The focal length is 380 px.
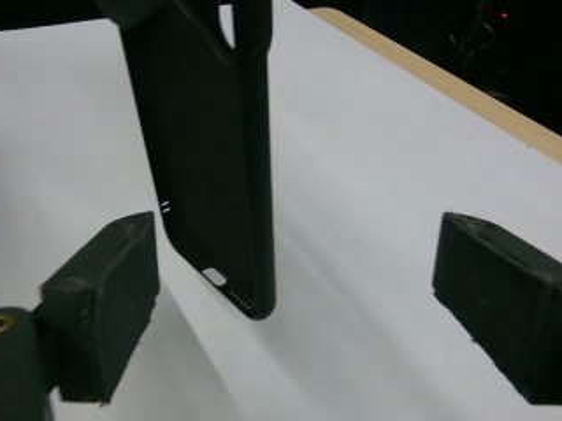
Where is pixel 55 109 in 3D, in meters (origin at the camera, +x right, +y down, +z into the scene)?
(-0.194, -0.087, 0.317)

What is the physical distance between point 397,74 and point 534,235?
9.53 inches

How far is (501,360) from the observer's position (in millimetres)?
78

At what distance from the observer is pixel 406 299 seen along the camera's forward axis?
9.39 inches

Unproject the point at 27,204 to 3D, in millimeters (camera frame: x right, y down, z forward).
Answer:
(-170, -4, 246)

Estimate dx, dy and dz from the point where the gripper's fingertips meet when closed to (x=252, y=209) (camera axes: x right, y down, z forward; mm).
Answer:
(-13, -7, 14)

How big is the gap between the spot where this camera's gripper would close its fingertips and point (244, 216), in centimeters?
2.8

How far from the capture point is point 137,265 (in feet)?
0.27

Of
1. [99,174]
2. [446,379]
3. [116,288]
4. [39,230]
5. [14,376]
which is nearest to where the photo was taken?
[14,376]

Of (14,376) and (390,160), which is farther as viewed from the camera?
(390,160)

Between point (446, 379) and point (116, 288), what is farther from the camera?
point (446, 379)

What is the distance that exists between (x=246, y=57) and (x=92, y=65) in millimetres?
344

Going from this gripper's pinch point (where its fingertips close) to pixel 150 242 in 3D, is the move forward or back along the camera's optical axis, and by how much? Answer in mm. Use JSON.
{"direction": "back", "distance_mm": 24}

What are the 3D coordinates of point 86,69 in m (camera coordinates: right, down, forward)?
(-0.192, -0.140, 0.366)

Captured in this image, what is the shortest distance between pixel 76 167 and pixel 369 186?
22.4cm

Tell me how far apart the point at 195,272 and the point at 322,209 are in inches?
4.11

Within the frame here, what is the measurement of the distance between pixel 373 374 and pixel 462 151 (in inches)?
9.45

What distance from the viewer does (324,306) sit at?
0.23 m

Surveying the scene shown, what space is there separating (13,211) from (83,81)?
0.17m

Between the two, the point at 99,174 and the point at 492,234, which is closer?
the point at 492,234

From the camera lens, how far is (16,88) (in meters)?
0.33

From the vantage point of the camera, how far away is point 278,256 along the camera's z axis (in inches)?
9.70

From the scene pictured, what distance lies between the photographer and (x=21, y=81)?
0.34 m

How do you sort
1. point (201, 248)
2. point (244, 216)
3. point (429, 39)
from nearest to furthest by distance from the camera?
point (244, 216), point (201, 248), point (429, 39)

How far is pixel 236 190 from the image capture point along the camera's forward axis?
13.3 cm

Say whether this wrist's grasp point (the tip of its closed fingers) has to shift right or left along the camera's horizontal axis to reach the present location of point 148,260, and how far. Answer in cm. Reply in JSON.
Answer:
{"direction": "left", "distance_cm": 3.4}

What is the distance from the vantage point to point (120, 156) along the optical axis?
11.38 inches
